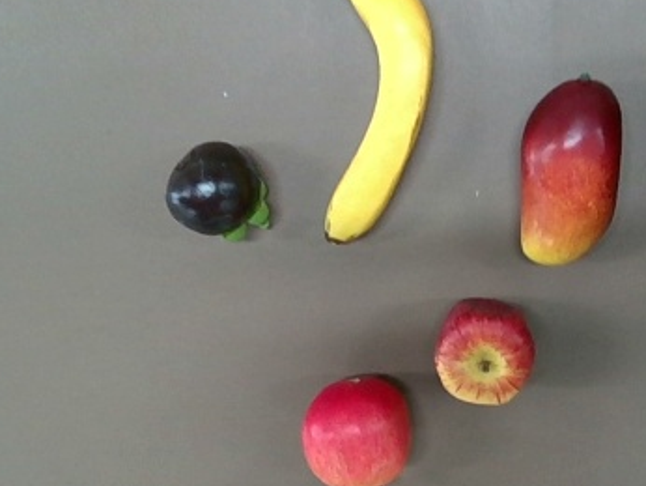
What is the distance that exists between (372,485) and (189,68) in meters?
0.315

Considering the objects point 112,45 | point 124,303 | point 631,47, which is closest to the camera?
point 631,47

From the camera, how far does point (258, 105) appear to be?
1.685ft

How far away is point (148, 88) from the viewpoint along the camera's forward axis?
52.8 cm

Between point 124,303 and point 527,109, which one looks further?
point 124,303

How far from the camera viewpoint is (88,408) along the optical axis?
600 mm

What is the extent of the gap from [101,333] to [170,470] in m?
0.122

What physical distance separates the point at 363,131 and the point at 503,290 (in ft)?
0.490

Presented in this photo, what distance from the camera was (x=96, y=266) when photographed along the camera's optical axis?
569 millimetres

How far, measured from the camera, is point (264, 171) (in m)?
0.523

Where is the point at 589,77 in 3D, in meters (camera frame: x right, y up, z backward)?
(0.165, 0.103, -0.430)

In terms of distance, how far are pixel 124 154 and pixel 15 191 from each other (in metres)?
0.091

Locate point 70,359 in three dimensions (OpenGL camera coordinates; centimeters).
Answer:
(-19.4, -9.1, -59.3)

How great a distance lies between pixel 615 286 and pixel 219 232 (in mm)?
277

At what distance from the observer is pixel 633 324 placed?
1.605 ft

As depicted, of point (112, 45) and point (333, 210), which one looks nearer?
point (333, 210)

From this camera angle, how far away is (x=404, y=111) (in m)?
0.456

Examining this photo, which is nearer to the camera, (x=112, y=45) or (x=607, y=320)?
(x=607, y=320)

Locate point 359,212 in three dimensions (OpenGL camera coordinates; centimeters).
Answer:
(2.5, 2.1, -48.2)

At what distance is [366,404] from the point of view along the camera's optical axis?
19.46 inches

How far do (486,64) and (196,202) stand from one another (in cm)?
21.1

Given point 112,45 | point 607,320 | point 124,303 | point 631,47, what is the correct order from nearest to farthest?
1. point 631,47
2. point 607,320
3. point 112,45
4. point 124,303

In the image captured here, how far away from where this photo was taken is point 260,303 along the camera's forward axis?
0.548 metres
